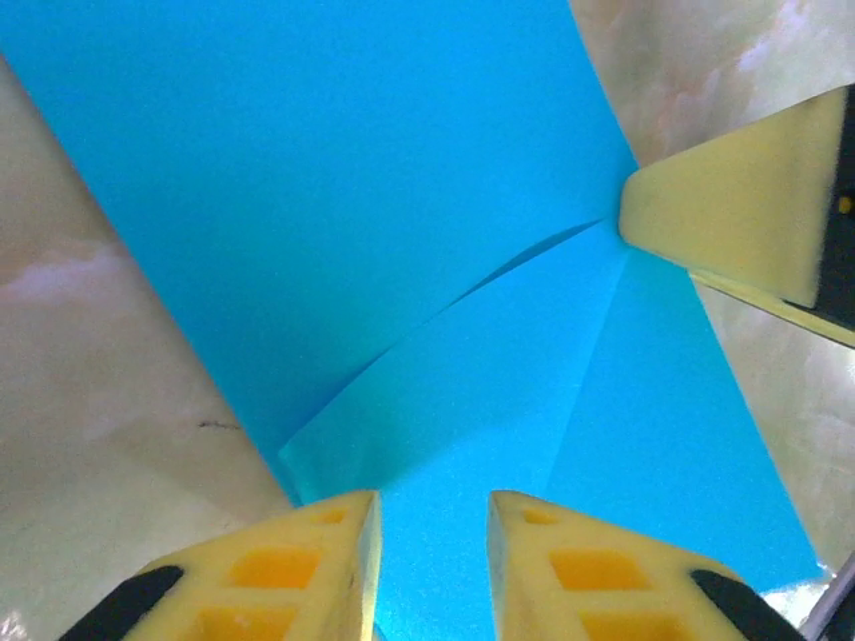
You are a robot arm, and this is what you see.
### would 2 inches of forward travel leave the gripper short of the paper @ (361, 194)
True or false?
false

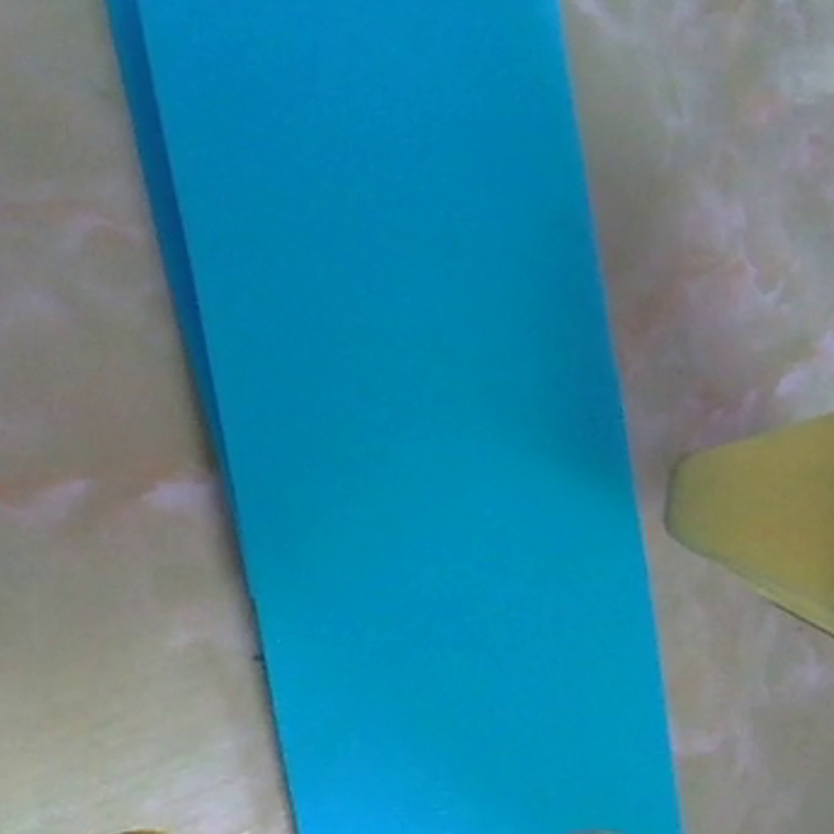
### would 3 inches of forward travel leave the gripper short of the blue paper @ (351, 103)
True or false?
true

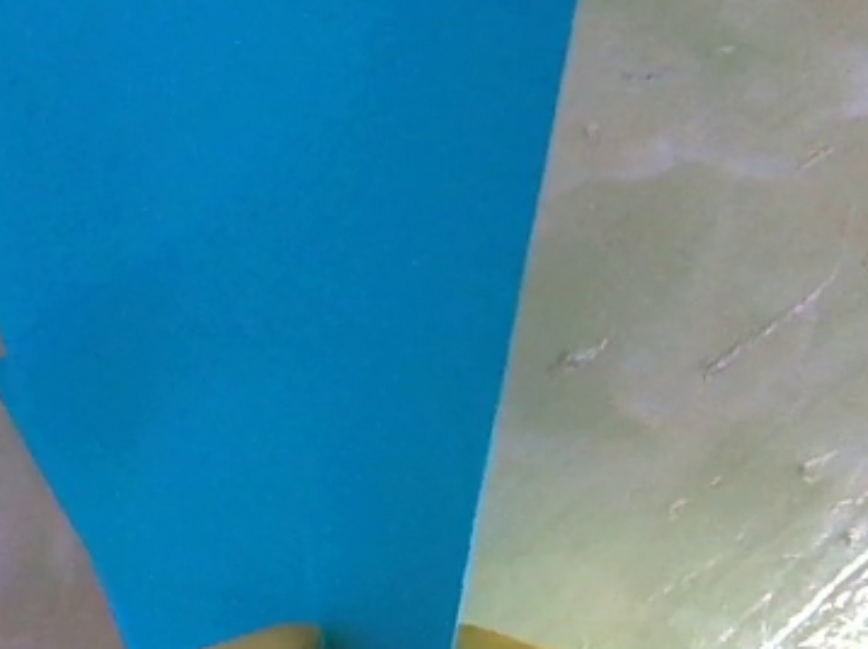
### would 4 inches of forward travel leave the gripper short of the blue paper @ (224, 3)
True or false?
false

